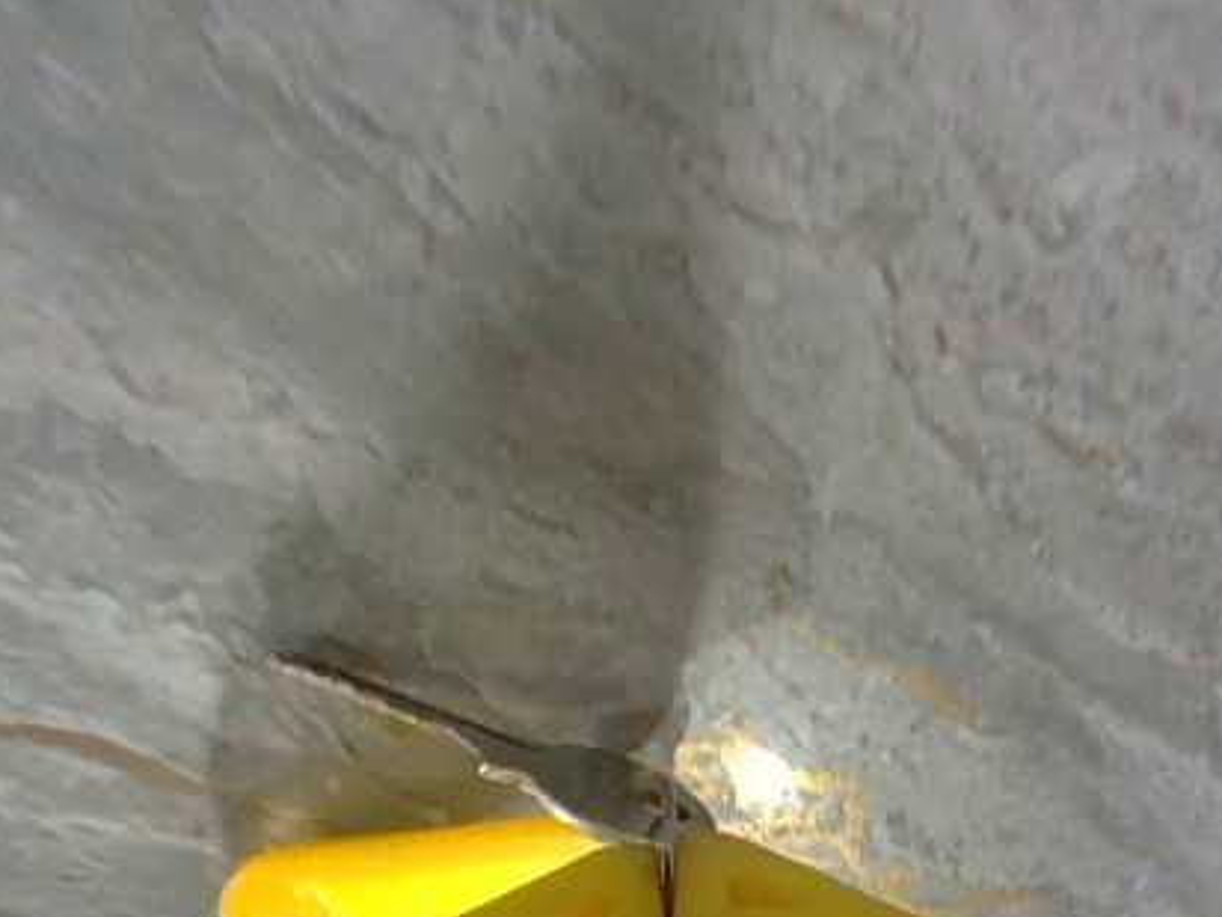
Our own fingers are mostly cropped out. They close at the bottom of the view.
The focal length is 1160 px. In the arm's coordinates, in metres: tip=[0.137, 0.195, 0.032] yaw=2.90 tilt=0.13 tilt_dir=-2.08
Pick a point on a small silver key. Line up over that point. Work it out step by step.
Small silver key: pixel (505, 764)
Spot straight below the gripper: (656, 764)
Gap right in the image ≈ -0.015 m
Gap up in the image ≈ 0.001 m
Image right, in the arm's axes = (cos(yaw), sin(yaw)) = (cos(2.90), sin(2.90)) = (-0.971, 0.239)
Image up, in the arm's axes = (-sin(yaw), cos(yaw)) = (-0.239, -0.971)
Move = gap right × image right + gap up × image up = -0.015 × (-0.971, 0.239) + 0.001 × (-0.239, -0.971) = (0.014, -0.005) m
New position = tip + move = (0.137, 0.195) + (0.014, -0.005) = (0.151, 0.190) m
Length of the move = √(0.014² + (-0.005)²) = 0.015 m
Already lined up (within 0.02 m)? 0.015 < 0.02, so yes
